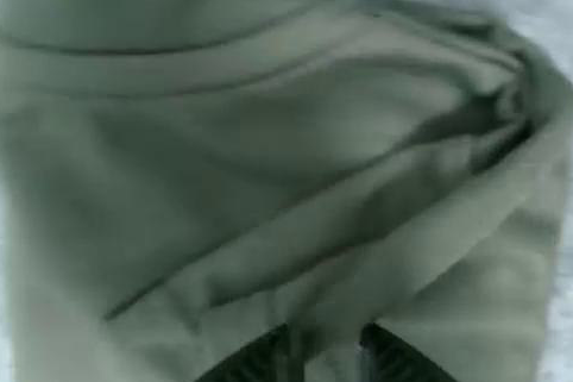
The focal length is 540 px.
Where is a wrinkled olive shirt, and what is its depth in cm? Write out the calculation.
Location: (253, 175)
Edges: (6, 240), (555, 250)
Apparent span = √((555 − 6)² + (250 − 240)²) = 549 px
True span ≈ 13.5 cm
Depth = focal length × true span / apparent span = 540 × 13.5 / 549 = 13.3 cm
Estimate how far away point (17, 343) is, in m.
0.145
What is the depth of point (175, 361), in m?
0.139
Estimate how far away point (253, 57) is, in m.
0.116
